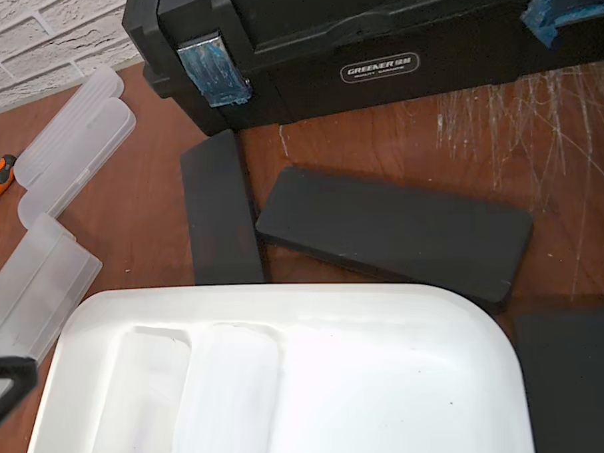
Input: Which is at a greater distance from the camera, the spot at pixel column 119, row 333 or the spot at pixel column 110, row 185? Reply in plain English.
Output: The farther one is the spot at pixel column 110, row 185.
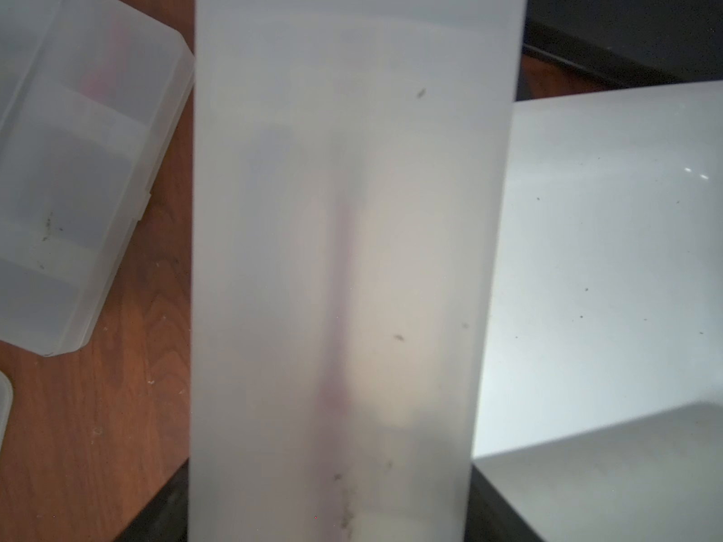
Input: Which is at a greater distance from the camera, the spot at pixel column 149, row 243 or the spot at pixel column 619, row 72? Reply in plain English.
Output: The farther one is the spot at pixel column 619, row 72.
